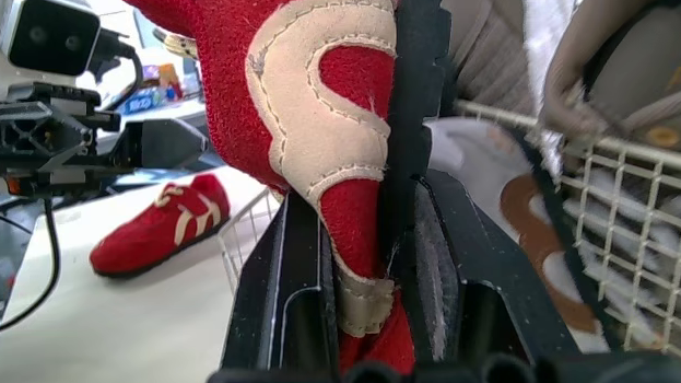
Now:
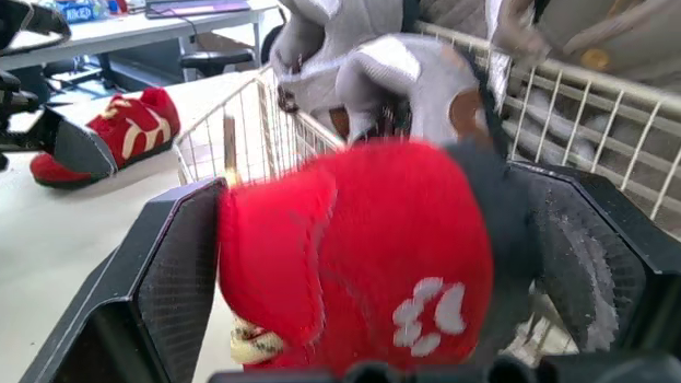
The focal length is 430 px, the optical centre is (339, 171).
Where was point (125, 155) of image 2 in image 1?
[177, 242]
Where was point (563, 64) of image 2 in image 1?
[625, 141]
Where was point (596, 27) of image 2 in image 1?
[659, 102]
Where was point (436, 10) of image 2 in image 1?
[476, 86]
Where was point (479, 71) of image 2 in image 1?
[530, 149]
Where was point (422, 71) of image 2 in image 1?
[466, 160]
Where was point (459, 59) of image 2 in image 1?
[507, 140]
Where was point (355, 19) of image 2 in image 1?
hidden
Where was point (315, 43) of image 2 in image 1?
hidden
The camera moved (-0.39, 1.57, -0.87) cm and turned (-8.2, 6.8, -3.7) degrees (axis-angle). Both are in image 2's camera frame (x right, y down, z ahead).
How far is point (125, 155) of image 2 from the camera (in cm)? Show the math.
Same point in image 1: (177, 242)
Lens distortion: small
With the camera's turn undone = (177, 242) rotated by (8.2, -6.8, 3.7) degrees = (116, 169)
Parallax in y = 169 − 155 = 14 px
Pixels from centre = 169 − 171 = -2 px
Depth = (focal length × move down − pixels from centre × move ahead) / parallax = (430 × 1.57 − (-2) × (-0.87)) / 14 = (675.1 − 1.74) / 14 = 673.36 / 14 = 48.1 cm
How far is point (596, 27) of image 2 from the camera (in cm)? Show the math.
Same point in image 1: (659, 102)
Lens distortion: small
With the camera's turn undone = (659, 102) rotated by (8.2, -6.8, 3.7) degrees = (599, 63)
Parallax in y = 63 − 27 = 36 px
Pixels from centre = 63 − 171 = -108 px
Depth = (focal length × move down − pixels from centre × move ahead) / parallax = (430 × 1.57 − (-108) × (-0.87)) / 36 = (675.1 − 93.96) / 36 = 581.14 / 36 = 16.1 cm
